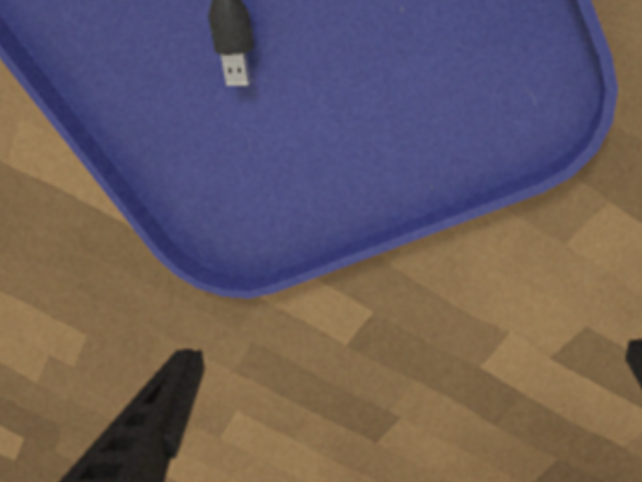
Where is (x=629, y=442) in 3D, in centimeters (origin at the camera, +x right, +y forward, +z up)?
(14.9, 32.2, -9.7)

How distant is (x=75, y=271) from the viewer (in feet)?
1.110

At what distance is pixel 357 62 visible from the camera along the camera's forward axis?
0.249 m

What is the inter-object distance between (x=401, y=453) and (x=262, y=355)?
0.091 m

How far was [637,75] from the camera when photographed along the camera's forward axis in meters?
0.232

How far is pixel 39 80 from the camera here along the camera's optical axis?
0.277 metres

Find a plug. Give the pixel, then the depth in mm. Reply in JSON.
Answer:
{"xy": [232, 36], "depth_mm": 241}

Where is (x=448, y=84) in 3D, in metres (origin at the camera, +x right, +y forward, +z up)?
(0.046, 0.246, 0.057)

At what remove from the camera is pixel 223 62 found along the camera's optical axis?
25.0 cm

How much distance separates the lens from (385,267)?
29.8 cm

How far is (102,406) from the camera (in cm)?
38.8

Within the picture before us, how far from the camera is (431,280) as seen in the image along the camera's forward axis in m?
0.297
